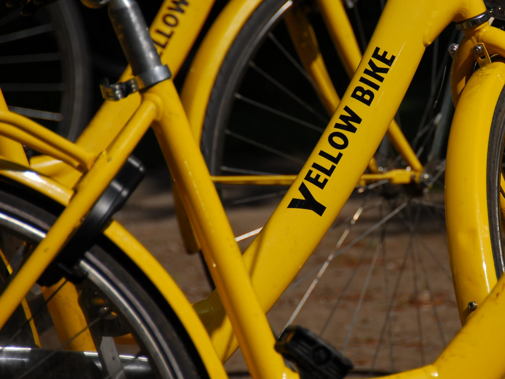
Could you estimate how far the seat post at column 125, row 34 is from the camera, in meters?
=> Somewhere near 1.101 meters.
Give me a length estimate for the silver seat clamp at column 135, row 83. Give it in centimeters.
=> It measures roughly 7.5 centimeters.
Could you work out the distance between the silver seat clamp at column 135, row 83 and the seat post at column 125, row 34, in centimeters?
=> Estimated: 5.4 centimeters.
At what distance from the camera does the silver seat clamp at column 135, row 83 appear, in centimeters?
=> 109.4 centimeters, roughly.
